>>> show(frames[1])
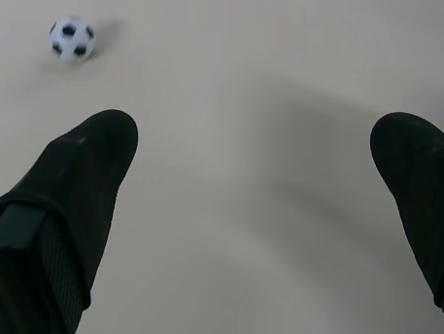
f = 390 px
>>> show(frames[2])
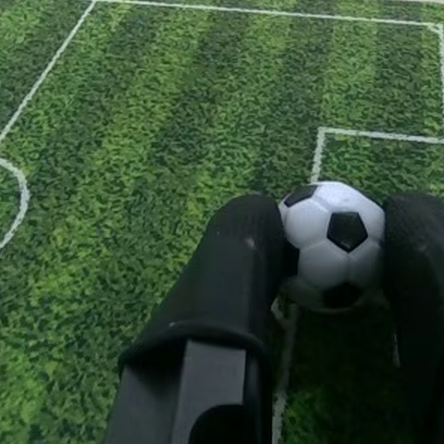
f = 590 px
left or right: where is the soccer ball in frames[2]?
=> right
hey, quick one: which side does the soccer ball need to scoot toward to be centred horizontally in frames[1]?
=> right
